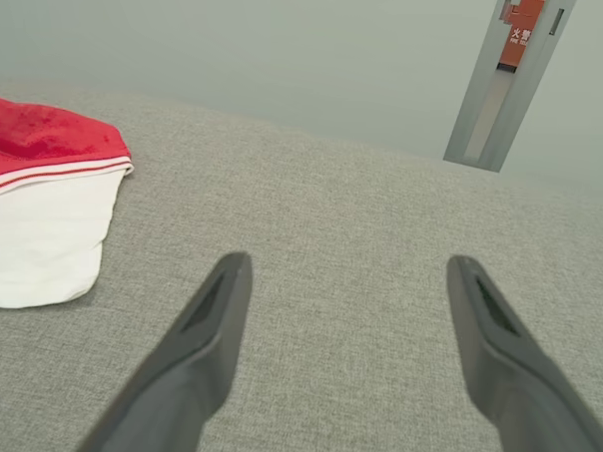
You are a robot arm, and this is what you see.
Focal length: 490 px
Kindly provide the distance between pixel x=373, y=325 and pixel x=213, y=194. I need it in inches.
5.7 in

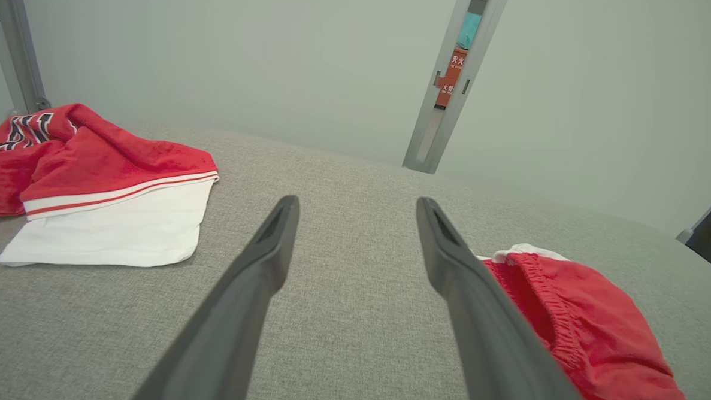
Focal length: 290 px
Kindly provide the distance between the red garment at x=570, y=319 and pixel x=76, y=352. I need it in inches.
12.8 in

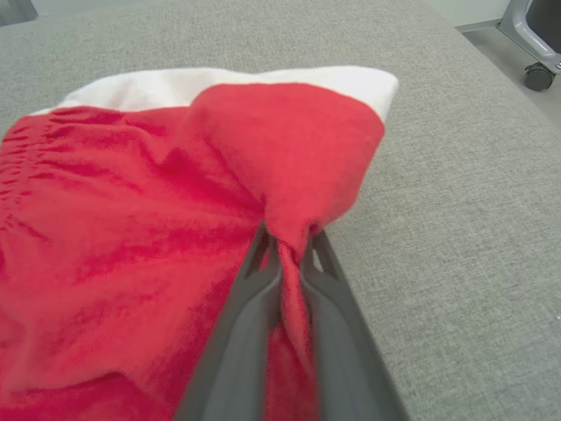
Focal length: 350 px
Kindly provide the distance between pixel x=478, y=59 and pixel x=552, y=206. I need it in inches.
5.3 in

